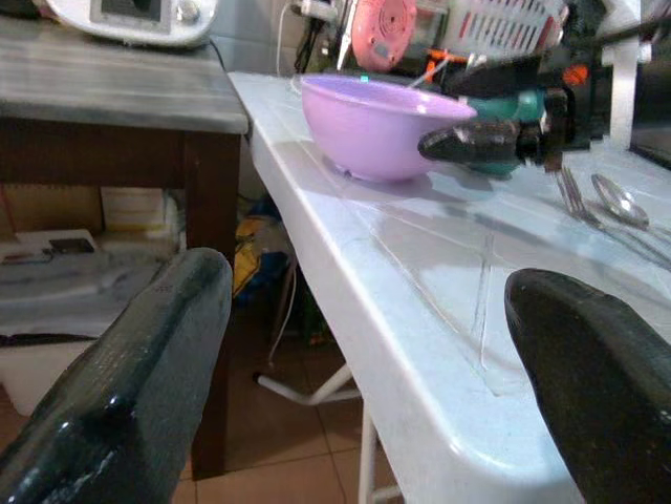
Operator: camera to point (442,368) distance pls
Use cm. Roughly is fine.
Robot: 17 centimetres.
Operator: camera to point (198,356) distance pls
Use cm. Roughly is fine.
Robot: 8 centimetres.
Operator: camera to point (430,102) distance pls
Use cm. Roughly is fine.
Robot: 39 centimetres.
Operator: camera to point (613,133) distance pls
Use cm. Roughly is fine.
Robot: 22 centimetres.
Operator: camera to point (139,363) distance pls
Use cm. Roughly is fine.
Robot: 6 centimetres.
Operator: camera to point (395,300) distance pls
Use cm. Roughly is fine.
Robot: 21 centimetres.
